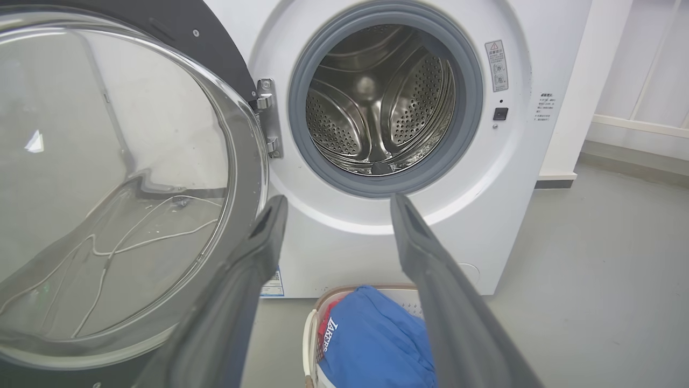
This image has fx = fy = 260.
closer one? the spot at pixel (219, 130) / the spot at pixel (622, 248)
(A) the spot at pixel (622, 248)
(B) the spot at pixel (219, 130)
Answer: (B) the spot at pixel (219, 130)
Is the spot at pixel (289, 247) out past 0.44 metres from the camera?
(A) Yes
(B) No
Answer: (A) Yes
What's the depth to the spot at pixel (453, 224)?
(A) 1.182 metres
(B) 0.558 metres
Answer: (B) 0.558 metres
does the spot at pixel (415, 319) sit closer to the lens than the spot at pixel (159, 98) does
(A) No
(B) Yes
Answer: (A) No
What's the distance from my viewpoint to the spot at pixel (330, 344)?
(A) 0.471 metres
(B) 0.326 metres
(C) 0.680 metres
(D) 0.225 metres
Answer: (A) 0.471 metres
Judging from the image, how far is the spot at pixel (219, 130) from the spot at pixel (453, 224)?
(A) 0.902 metres
(B) 0.476 metres
Answer: (B) 0.476 metres
